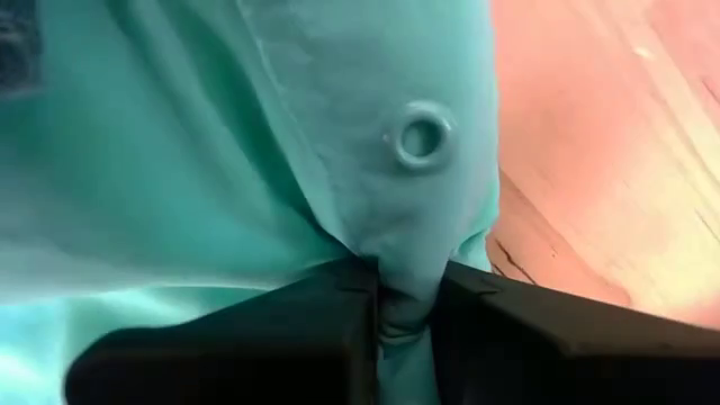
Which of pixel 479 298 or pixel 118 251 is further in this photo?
pixel 118 251

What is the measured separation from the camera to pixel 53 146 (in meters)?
0.084

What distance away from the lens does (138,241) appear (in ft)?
0.312

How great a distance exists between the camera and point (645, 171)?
9.5cm

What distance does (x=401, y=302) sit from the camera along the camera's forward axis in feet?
0.275

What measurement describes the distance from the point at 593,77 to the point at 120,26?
0.107 metres

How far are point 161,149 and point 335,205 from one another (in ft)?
0.144

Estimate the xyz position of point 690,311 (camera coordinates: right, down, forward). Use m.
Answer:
(0.105, 0.034, 0.115)

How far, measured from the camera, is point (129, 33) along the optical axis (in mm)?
77

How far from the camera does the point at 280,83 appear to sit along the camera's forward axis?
7.9 cm

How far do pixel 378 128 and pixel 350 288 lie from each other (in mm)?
36

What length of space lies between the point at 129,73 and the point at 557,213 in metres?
0.114

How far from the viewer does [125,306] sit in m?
0.107

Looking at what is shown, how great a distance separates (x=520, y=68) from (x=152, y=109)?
8.7cm

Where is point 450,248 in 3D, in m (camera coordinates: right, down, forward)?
(0.021, 0.010, 0.086)

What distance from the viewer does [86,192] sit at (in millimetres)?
89

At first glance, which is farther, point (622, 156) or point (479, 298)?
point (622, 156)

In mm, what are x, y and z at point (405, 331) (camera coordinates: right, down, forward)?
(11, 30, 86)

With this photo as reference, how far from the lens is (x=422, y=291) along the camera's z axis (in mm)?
82
